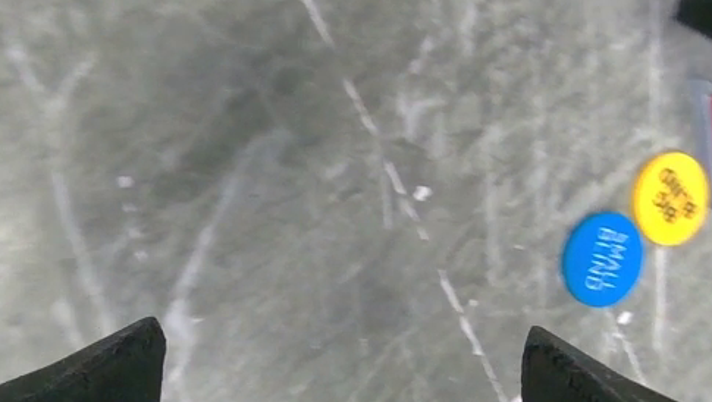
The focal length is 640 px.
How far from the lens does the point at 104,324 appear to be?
0.250 m

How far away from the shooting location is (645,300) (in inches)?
13.53

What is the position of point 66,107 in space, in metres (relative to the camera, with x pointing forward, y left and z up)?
(0.242, 0.108, 0.034)

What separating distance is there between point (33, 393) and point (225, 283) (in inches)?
6.70

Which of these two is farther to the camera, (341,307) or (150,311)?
(341,307)

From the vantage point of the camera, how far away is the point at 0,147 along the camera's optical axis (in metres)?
0.235

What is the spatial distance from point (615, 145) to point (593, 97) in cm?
2.9

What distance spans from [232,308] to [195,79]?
0.094 meters

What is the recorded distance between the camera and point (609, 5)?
0.322 meters

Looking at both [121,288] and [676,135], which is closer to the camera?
[121,288]

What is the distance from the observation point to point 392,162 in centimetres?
28.8

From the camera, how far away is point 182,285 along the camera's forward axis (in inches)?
10.23

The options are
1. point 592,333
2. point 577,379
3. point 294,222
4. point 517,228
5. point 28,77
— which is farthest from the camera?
point 592,333

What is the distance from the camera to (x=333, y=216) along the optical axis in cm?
28.0

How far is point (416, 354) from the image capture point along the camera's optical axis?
29.8cm

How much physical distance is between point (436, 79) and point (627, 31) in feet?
0.364

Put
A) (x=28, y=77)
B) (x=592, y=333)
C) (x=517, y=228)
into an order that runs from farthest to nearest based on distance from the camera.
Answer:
(x=592, y=333) > (x=517, y=228) > (x=28, y=77)

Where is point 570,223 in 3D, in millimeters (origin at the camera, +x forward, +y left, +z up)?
(323, -110, -12)

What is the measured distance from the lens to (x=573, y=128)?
1.049 feet

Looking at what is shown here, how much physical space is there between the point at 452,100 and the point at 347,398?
0.478 feet

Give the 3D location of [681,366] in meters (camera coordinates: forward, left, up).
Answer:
(0.357, -0.190, -0.096)

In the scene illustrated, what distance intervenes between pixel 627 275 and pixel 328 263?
0.165 meters

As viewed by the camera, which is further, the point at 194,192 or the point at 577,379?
the point at 194,192
